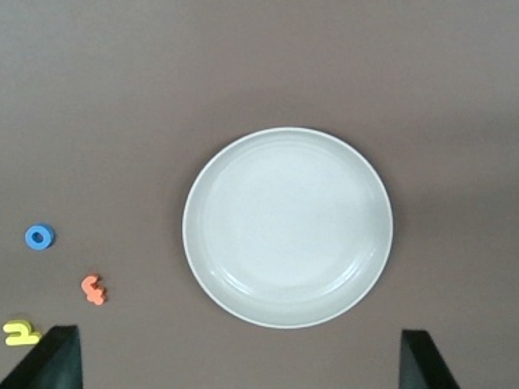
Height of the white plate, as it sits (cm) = 1.7
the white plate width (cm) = 19.7
